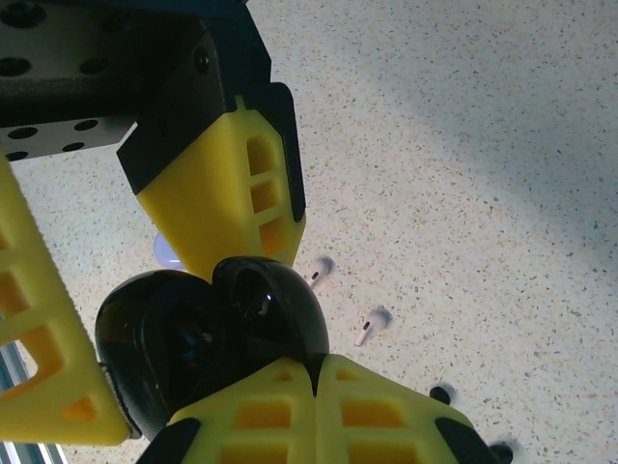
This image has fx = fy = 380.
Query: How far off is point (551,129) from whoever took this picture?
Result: Approx. 13.2 in
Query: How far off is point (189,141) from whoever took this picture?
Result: Approx. 4.0 in
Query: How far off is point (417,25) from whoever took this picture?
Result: Approx. 15.7 in
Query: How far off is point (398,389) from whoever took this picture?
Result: Approx. 2.9 in
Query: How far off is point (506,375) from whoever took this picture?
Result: Approx. 11.4 in
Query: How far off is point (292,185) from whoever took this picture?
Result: Approx. 4.3 in
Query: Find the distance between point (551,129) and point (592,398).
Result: Approx. 8.8 in
